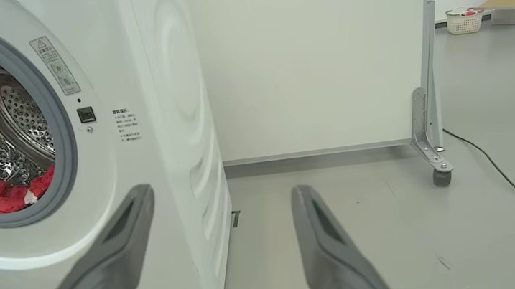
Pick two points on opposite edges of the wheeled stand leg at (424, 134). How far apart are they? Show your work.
Real size: about 24.7 cm
Endpoints: (412, 99), (442, 186)
Size in pixels = sqrt((442 - 412)^2 + (186 - 99)^2) = 92 px
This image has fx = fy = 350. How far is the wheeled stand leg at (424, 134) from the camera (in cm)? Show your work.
Depth = focal length * real size / size in pixels = 350 * 24.7 / 92 = 94.0 cm
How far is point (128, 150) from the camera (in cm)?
47.5
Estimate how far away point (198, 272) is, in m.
0.57
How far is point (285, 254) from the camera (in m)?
0.81
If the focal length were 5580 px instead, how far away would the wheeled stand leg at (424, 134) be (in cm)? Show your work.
Depth = focal length * real size / size in pixels = 5580 * 24.7 / 92 = 1498.1 cm
